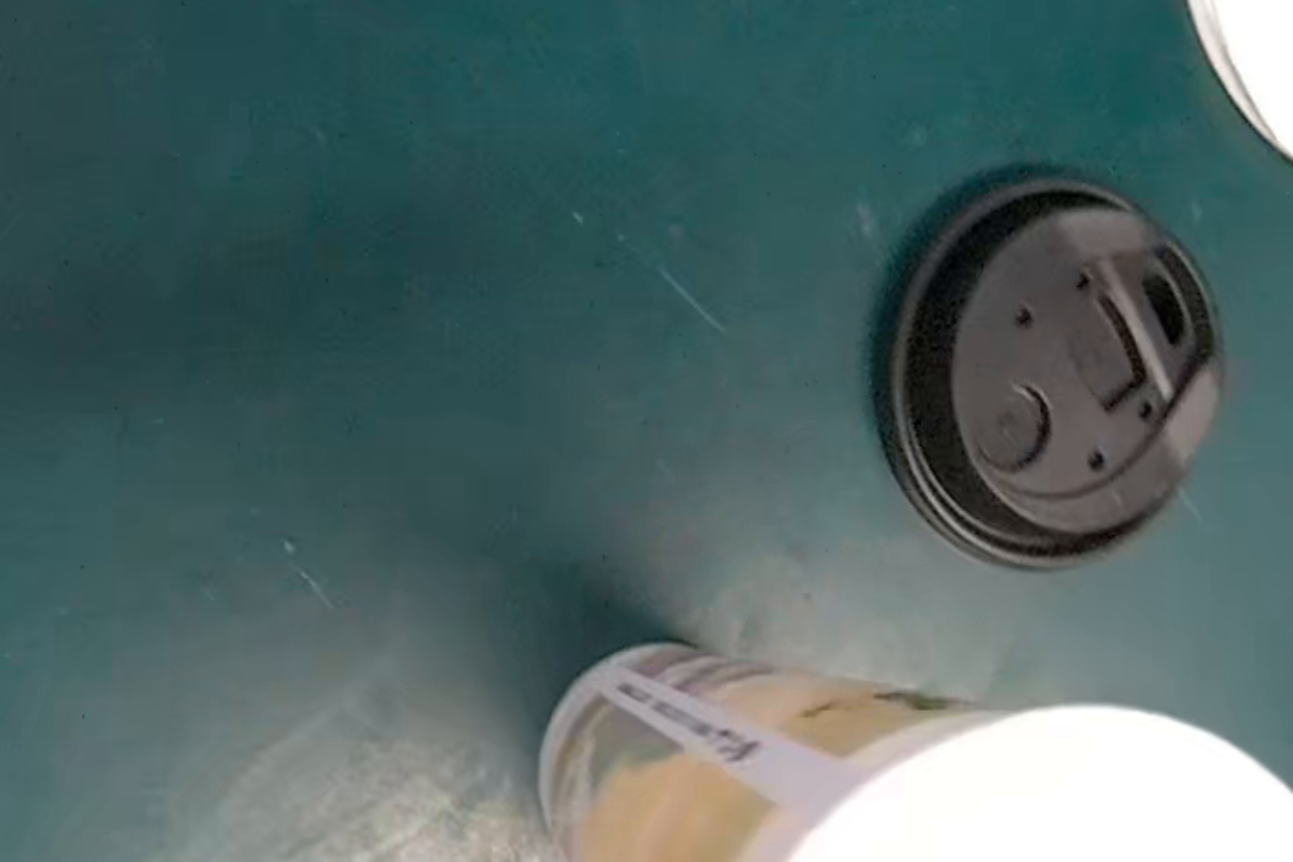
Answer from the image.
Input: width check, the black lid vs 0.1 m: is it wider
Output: Nope
